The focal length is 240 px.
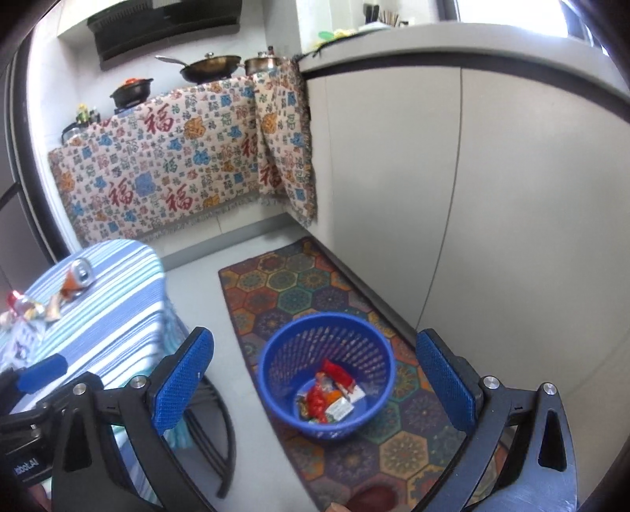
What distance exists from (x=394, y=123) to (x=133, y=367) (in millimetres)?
573

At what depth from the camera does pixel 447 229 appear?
1.327 feet

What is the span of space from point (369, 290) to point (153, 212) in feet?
3.022

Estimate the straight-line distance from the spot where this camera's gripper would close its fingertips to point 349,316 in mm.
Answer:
360

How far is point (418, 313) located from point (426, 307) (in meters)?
0.043

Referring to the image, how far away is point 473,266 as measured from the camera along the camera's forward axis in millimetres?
374

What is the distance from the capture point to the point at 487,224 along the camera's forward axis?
32.0cm

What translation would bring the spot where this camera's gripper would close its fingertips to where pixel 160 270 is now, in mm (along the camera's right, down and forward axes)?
(-235, -22, 190)

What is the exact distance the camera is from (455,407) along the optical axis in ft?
0.203

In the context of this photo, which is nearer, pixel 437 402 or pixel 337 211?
pixel 437 402

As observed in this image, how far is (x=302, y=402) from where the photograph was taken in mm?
513

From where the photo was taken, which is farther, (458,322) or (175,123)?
(175,123)

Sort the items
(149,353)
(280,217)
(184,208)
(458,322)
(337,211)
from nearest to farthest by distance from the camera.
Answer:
1. (149,353)
2. (458,322)
3. (337,211)
4. (184,208)
5. (280,217)

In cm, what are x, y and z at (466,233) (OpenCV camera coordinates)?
(27.5, -4.9, 36.5)

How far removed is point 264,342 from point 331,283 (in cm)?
34.1

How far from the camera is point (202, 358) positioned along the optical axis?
3.70 inches

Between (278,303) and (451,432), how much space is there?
2.319 feet

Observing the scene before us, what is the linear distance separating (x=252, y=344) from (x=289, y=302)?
20.6 cm

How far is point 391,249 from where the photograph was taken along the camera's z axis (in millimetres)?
588

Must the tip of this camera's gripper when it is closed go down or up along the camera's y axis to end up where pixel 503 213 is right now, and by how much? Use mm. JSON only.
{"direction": "up", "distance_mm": 110}

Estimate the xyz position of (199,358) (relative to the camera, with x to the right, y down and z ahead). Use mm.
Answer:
(-49, 42, 90)

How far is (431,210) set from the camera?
42.6 cm

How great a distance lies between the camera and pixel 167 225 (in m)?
0.928

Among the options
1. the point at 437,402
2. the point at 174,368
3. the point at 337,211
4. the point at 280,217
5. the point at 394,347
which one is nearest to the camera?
the point at 174,368

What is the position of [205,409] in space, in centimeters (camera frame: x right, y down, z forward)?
(-30.2, 42.1, 54.0)

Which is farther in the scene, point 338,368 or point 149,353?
point 338,368

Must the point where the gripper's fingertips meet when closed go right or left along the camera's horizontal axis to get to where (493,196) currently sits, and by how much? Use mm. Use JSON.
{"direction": "right", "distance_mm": 283}
